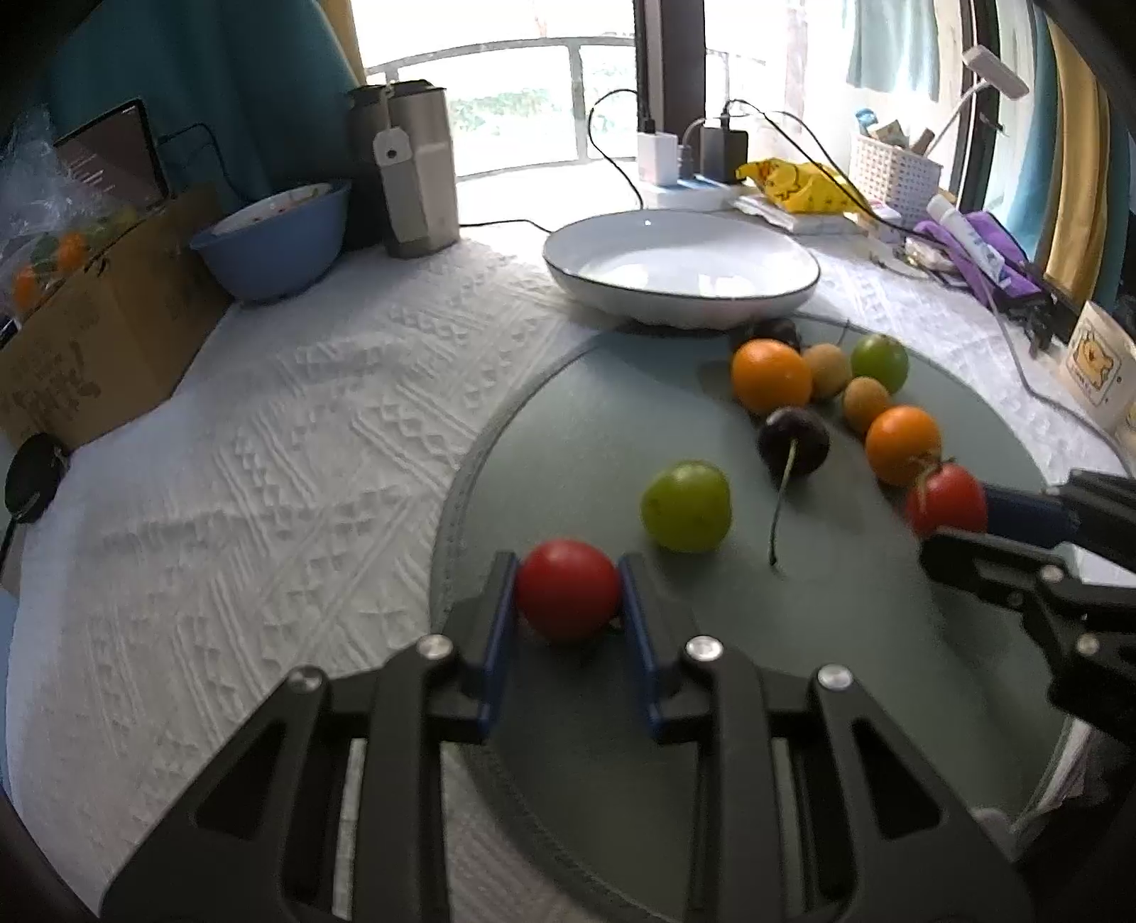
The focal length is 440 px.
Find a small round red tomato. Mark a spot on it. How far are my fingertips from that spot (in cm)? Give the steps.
Where the fingertips would meet: at (563, 572), depth ≈ 13.1 cm
Small round red tomato: at (566, 590), depth ≈ 10.3 cm
Ahead = object depth − fingertip depth = 10.3 − 13.1 = -2.8 cm
Right of the fingertips ≈ 0.1 cm
Down from the fingertips ≈ -0.3 cm
Total distance = √(ahead² + right² + down²) = √((-2.8)² + 0.1² + (-0.3)²) = 2.8 cm
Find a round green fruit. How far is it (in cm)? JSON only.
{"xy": [686, 506], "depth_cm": 12.3}
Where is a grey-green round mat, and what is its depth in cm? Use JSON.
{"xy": [583, 427], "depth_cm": 17.9}
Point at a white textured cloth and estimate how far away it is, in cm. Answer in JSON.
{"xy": [285, 427], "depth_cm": 19.3}
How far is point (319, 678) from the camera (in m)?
0.066
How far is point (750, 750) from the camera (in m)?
0.052
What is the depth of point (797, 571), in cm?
12.6
